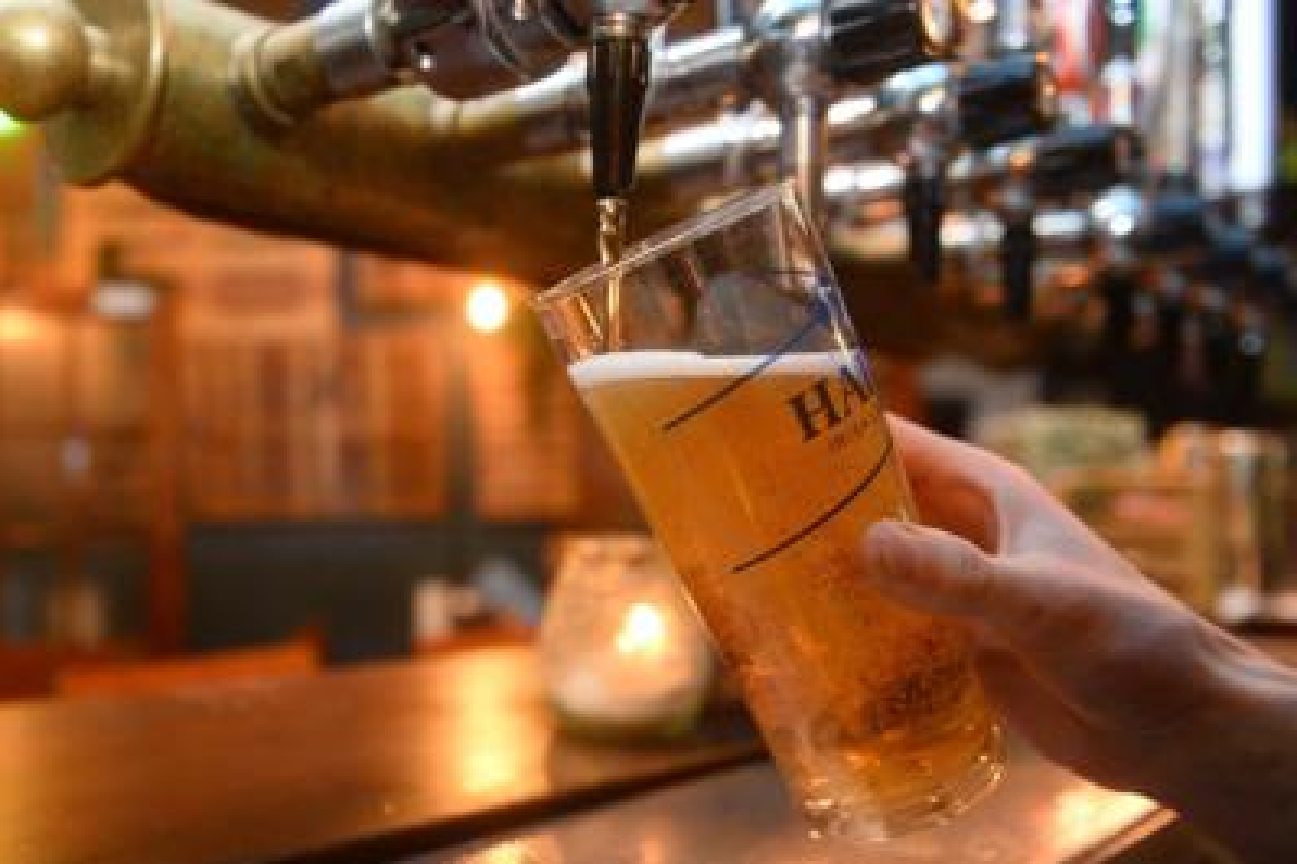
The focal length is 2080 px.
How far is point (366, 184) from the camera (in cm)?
73.8
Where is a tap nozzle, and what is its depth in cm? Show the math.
Location: (617, 99)
Edges: (611, 197), (624, 14)
Size in the image = sqrt((624 - 611)**2 + (197 - 14)**2) = 183 px
Actual size ~ 4.9 cm
Depth = focal length * actual size / size in the image = 2080 * 4.9 / 183 = 55.7 cm
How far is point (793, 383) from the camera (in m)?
0.525
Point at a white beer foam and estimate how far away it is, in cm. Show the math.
Location: (692, 366)
Edges: (571, 370), (839, 360)
Size in the image = sqrt((839 - 571)**2 + (370 - 360)**2) = 268 px
Actual size ~ 6.8 cm
Depth = focal length * actual size / size in the image = 2080 * 6.8 / 268 = 52.8 cm
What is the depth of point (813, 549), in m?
0.530
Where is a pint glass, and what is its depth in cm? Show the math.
Location: (780, 506)
Edges: (663, 233), (917, 826)
Size in the image = sqrt((917 - 663)**2 + (826 - 233)**2) = 645 px
Actual size ~ 16.6 cm
Depth = focal length * actual size / size in the image = 2080 * 16.6 / 645 = 53.5 cm
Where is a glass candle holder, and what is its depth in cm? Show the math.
Location: (624, 643)
Edges: (594, 539), (646, 738)
Size in the image = sqrt((646 - 594)**2 + (738 - 539)**2) = 206 px
Actual size ~ 8.0 cm
Depth = focal length * actual size / size in the image = 2080 * 8.0 / 206 = 80.8 cm
